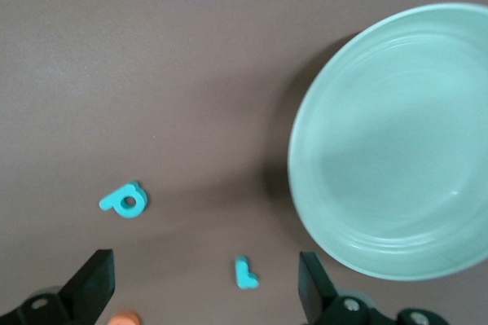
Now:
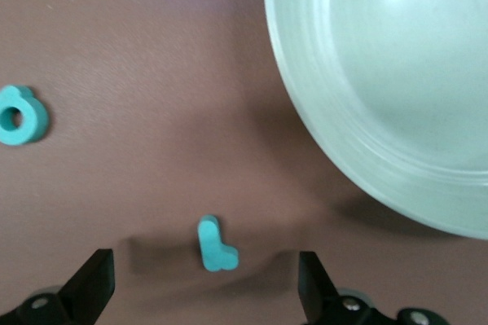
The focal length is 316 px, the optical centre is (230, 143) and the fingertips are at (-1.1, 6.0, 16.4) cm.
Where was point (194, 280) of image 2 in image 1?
[230, 293]
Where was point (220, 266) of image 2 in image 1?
[247, 286]
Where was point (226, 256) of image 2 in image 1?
[251, 280]
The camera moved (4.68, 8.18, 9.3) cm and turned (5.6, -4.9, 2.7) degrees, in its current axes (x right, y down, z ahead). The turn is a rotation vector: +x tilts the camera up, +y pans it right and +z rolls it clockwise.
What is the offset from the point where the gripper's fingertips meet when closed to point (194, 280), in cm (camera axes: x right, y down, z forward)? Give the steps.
Match in image 1: (230, 293)
Lens distortion: small
Without the rotation = (230, 293) rotated by (-5.6, 4.9, -2.7) degrees = (266, 333)
Disparity in x = 266 - 194 = 72 px
Pixels from centre = 266 - 230 = 36 px
Depth = (focal length × move right - pixels from centre × move ahead) / disparity = (316 × 4.68 - 36 × 9.3) / 72 = (1478.88 - 334.8) / 72 = 1144.08 / 72 = 15.9 cm
Right of the camera = (x - centre x) × depth / focal length = (194 - 230) × 15.9 / 316 = -1.8 cm
Down from the camera = (y - centre y) × depth / focal length = (280 - 143) × 15.9 / 316 = 6.9 cm
From the fingertips = (right, down, depth) - fingertips = (-1.8, 6.9, 15.9) - (-1.1, 6.0, 16.4) = (-0.7, 0.9, -0.5) cm
Between the fingers? yes
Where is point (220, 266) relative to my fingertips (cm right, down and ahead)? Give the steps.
Match in image 1: (247, 286)
Lens distortion: small
Without the rotation = (247, 286) rotated by (-5.6, 4.9, -2.7) degrees = (284, 325)
Disparity in x = 284 - 220 = 64 px
Pixels from centre = 284 - 230 = 54 px
Depth = (focal length × move right - pixels from centre × move ahead) / disparity = (316 × 4.68 - 54 × 9.3) / 64 = (1478.88 - 502.2) / 64 = 976.68 / 64 = 15.3 cm
Right of the camera = (x - centre x) × depth / focal length = (220 - 230) × 15.3 / 316 = -0.5 cm
Down from the camera = (y - centre y) × depth / focal length = (266 - 143) × 15.3 / 316 = 6.0 cm
From the fingertips = (right, down, depth) - fingertips = (-0.5, 6.0, 15.3) - (-1.1, 6.0, 16.4) = (0.6, 0.0, -1.1) cm
Between the fingers? yes
